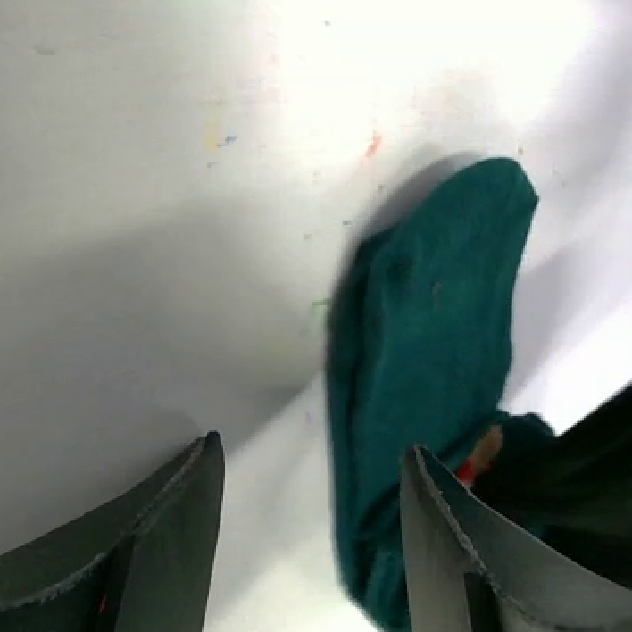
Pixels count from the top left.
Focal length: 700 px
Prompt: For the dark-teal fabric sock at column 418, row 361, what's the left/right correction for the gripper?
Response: Right 2.7 centimeters

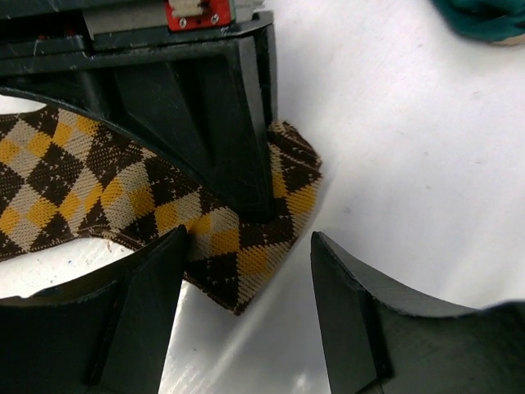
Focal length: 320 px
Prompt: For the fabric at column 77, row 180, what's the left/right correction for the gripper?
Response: Left 9.2 centimeters

